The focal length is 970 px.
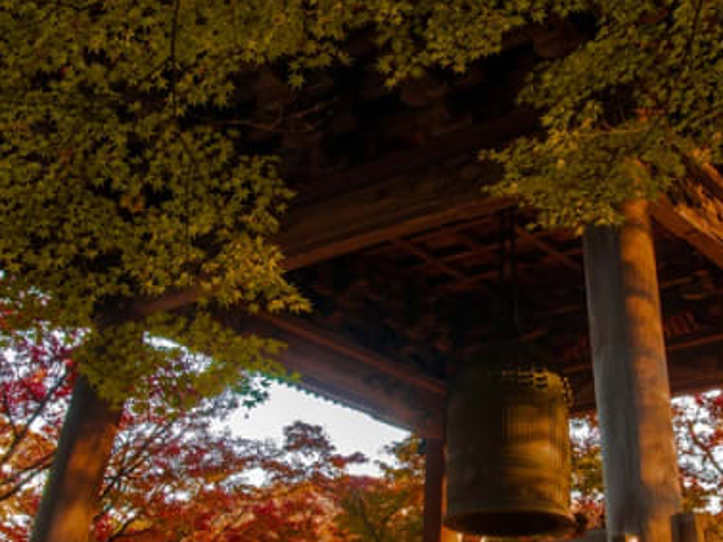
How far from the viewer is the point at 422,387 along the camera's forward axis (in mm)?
8466

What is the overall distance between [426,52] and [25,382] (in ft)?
22.6

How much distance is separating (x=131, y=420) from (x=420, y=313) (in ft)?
11.4

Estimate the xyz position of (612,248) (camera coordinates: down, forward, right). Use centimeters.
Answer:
(-11, 463, 123)

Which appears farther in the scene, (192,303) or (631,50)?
(192,303)

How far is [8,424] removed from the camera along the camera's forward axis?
9629mm

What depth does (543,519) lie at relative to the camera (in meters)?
5.94

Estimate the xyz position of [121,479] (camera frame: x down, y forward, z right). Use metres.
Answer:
(2.00, 9.70, -2.25)

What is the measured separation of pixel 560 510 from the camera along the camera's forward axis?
587 cm

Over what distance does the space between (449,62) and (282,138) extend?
1.79m

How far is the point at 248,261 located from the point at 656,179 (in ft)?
6.61

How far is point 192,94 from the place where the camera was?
4.27 metres

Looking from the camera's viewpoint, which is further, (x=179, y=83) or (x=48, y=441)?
(x=48, y=441)

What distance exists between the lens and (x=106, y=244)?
4.73m

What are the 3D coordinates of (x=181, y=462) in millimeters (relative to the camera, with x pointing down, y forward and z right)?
(1866, 9766, -1712)

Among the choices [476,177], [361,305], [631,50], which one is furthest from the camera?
[361,305]

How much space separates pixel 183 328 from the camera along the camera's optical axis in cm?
535

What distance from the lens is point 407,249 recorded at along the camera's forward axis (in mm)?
7360

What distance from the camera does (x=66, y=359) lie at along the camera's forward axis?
924 cm

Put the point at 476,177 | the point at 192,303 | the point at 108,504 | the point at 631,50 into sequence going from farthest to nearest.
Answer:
1. the point at 108,504
2. the point at 192,303
3. the point at 476,177
4. the point at 631,50

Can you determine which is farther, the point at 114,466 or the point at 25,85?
the point at 114,466

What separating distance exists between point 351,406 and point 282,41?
15.9ft

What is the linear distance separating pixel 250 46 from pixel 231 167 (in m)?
1.59
